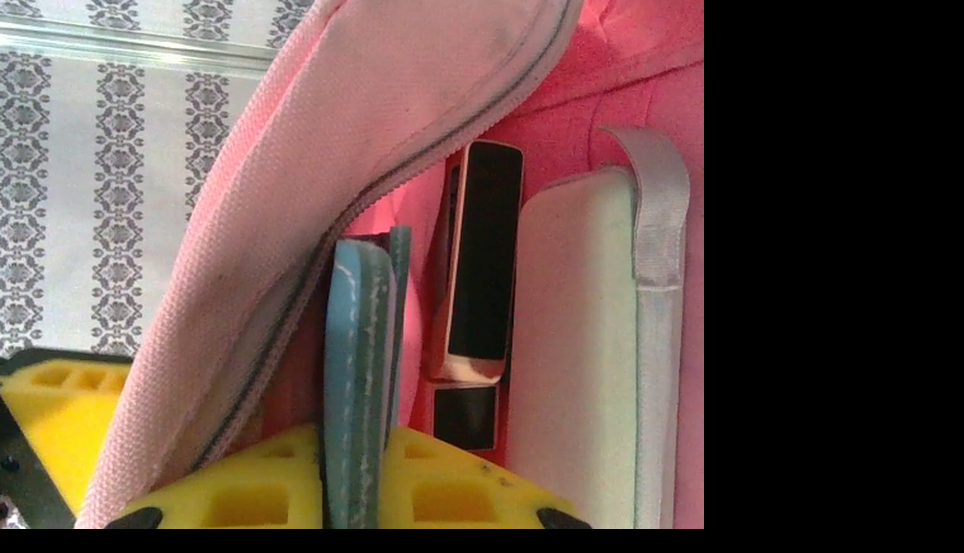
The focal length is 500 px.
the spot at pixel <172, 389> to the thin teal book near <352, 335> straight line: 3 centimeters
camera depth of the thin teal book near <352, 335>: 7 centimeters
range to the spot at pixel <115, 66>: 79 centimeters
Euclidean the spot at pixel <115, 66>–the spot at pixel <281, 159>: 86 centimeters
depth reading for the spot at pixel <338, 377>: 7 centimeters
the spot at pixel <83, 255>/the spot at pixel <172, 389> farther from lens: the spot at pixel <83, 255>
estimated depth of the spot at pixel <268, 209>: 8 centimeters
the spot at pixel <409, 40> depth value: 9 centimeters
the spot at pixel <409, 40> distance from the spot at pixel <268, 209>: 4 centimeters
